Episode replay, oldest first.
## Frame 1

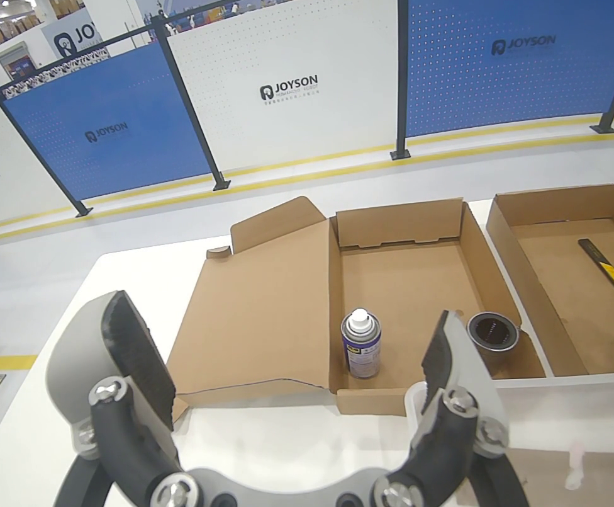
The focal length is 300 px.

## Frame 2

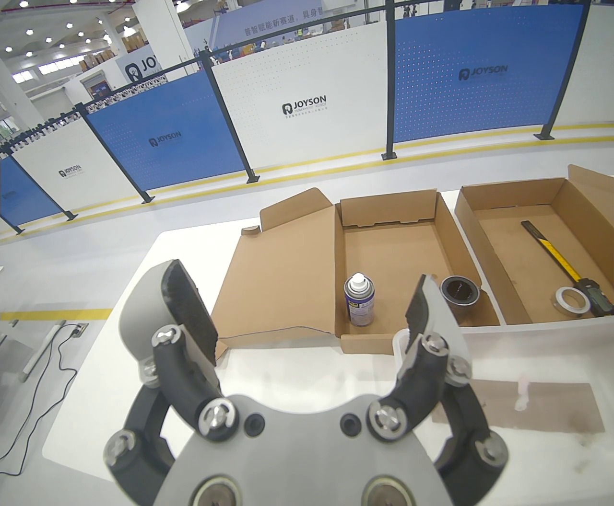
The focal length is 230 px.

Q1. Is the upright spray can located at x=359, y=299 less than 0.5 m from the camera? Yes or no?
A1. yes

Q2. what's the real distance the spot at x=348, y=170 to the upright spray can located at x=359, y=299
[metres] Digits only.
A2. 2.14

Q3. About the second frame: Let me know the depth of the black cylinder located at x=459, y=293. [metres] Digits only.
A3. 0.33

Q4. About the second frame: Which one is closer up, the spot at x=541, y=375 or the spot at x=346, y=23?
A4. spot at x=541, y=375

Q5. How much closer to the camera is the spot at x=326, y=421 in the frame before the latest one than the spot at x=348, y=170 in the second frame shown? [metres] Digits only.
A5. 1.87

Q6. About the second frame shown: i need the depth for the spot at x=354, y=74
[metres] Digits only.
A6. 1.83

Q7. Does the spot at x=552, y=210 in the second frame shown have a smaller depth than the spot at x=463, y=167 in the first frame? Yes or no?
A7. yes

